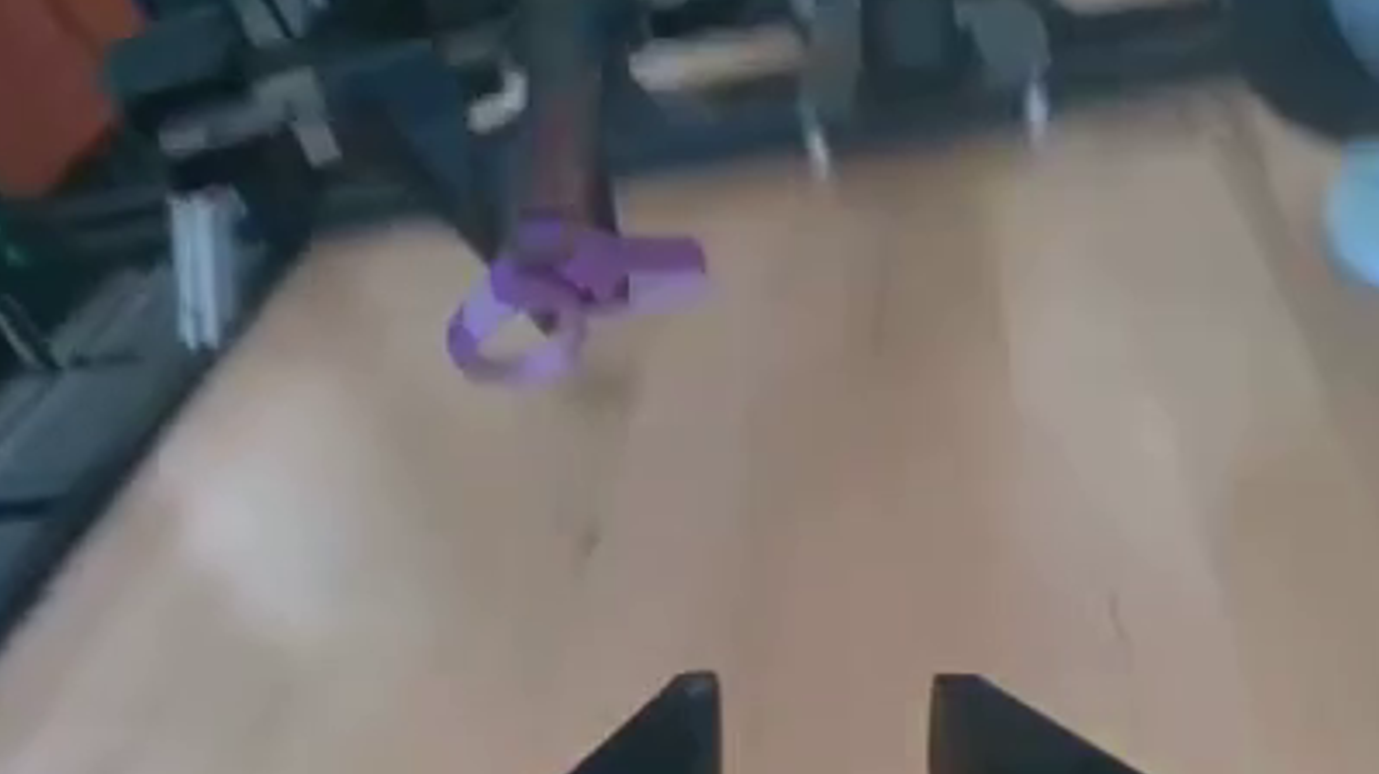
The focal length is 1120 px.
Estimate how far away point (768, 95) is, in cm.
57.4
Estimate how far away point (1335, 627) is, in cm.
27.9
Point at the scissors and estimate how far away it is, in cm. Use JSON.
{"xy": [575, 271], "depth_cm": 29.3}
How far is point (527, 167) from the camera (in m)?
0.295
